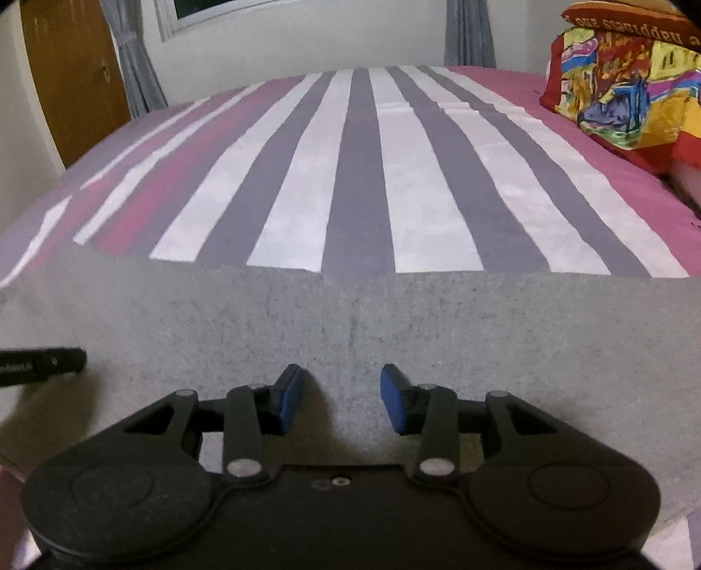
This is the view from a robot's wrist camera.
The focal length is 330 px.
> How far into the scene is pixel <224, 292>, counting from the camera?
19.7 cm
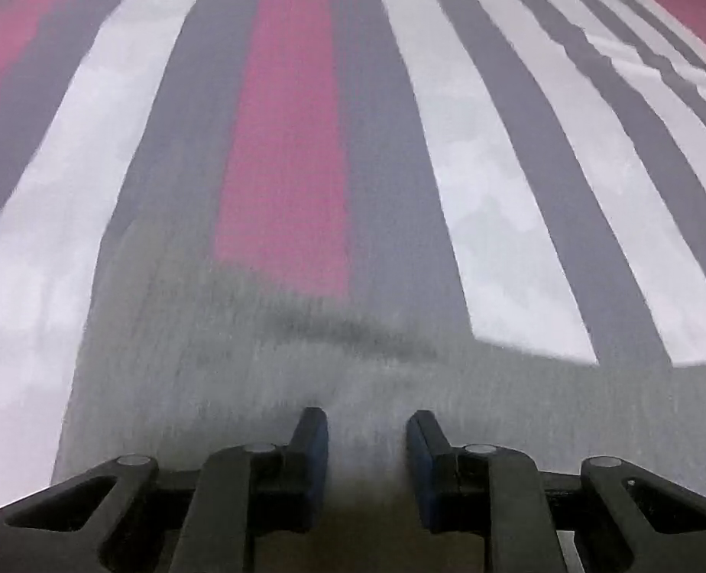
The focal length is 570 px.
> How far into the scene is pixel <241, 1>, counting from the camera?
38.1 cm
